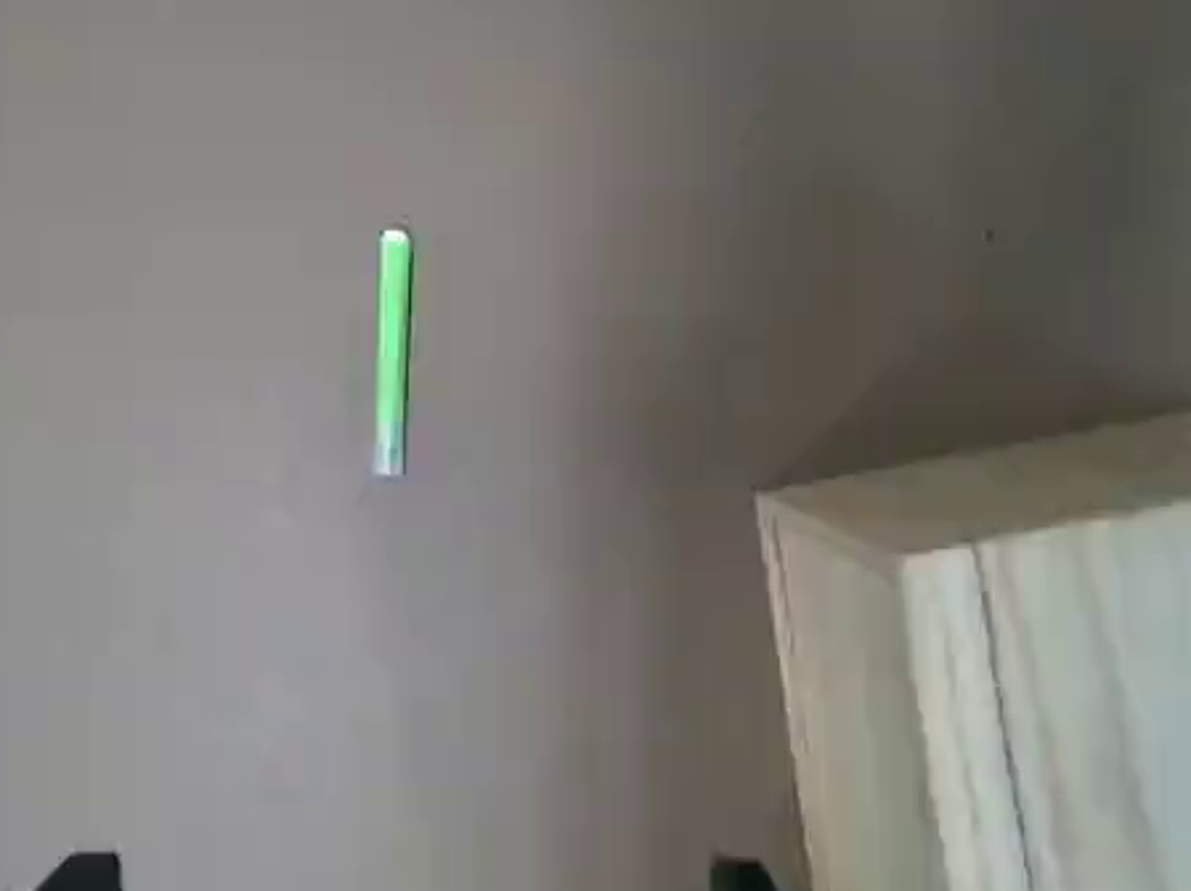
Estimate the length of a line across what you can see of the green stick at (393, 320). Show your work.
True span: about 13.3 cm
Edge pixels: (388, 476), (396, 229)
Span in the image = sqrt((396 - 388)^2 + (476 - 229)^2) = 247 px
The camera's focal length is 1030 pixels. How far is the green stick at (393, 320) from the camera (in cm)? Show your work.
Depth = focal length * true span / span in the image = 1030 * 13.3 / 247 = 55.5 cm
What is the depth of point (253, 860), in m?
0.613
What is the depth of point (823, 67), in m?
0.539
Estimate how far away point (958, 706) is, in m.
0.400
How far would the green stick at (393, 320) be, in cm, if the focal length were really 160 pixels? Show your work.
Depth = focal length * true span / span in the image = 160 * 13.3 / 247 = 8.6 cm
